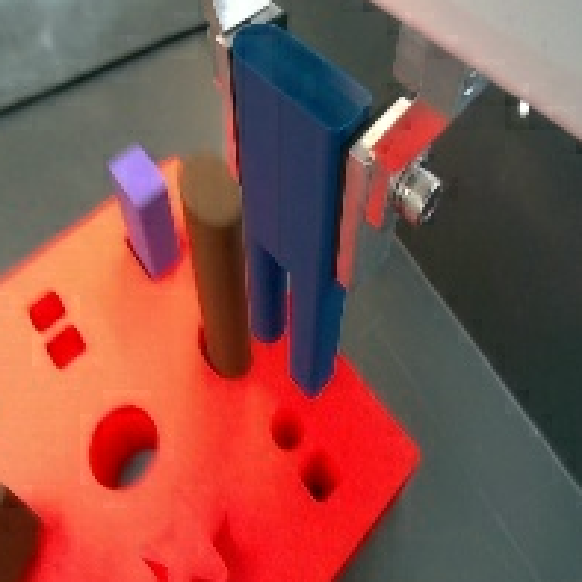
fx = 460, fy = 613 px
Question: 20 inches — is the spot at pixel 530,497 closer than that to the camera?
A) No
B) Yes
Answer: B

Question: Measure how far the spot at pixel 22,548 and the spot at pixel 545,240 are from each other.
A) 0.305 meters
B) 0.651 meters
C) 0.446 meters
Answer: A

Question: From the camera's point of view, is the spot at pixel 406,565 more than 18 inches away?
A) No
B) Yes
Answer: A

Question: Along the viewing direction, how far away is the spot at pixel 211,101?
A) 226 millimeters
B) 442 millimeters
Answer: B

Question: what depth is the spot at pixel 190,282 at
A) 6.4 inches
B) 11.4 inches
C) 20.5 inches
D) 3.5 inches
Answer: B

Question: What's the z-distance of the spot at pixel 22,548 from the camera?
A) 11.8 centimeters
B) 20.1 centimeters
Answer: B

